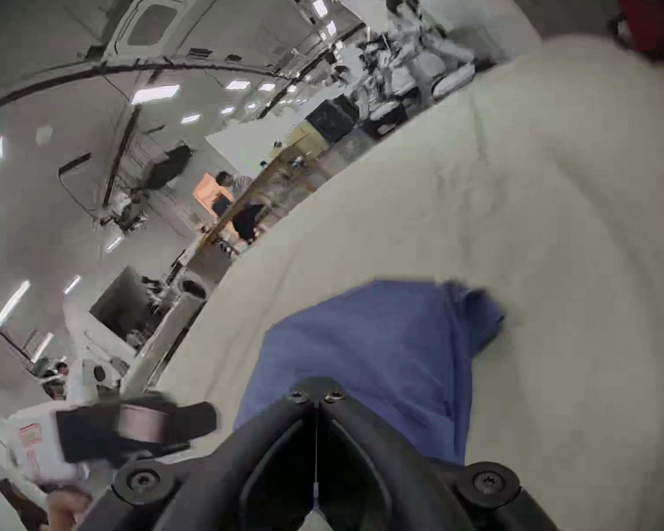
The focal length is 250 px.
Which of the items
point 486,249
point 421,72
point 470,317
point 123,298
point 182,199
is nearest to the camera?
point 470,317

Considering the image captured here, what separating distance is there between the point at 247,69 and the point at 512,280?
8279mm

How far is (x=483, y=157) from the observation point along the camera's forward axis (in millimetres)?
305

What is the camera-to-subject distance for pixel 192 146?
21.584 ft

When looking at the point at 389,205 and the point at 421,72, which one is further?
the point at 421,72

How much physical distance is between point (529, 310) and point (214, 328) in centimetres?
79.8

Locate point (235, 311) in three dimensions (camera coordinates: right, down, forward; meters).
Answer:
(-0.274, 0.130, 0.669)

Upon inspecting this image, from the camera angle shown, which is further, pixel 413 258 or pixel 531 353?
pixel 413 258

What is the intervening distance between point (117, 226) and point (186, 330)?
657.0 cm

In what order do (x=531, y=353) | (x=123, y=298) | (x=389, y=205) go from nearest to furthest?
(x=531, y=353) < (x=389, y=205) < (x=123, y=298)

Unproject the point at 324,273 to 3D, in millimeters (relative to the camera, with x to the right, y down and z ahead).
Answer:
(-12, 14, 415)

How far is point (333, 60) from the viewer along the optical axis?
280.0 centimetres

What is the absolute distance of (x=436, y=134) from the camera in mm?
521

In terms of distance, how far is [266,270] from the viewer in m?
0.726

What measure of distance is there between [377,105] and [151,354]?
4.175 m

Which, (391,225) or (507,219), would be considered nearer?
(507,219)

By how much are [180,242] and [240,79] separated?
550.7 centimetres

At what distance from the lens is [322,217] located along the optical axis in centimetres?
68.4

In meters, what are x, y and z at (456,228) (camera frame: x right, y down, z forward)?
(0.138, -0.042, 0.256)

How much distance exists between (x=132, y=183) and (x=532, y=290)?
28.102 feet

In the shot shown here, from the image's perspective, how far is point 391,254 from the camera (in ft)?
1.030

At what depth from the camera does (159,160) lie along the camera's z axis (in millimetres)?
5253

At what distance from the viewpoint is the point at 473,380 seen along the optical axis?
0.451 ft
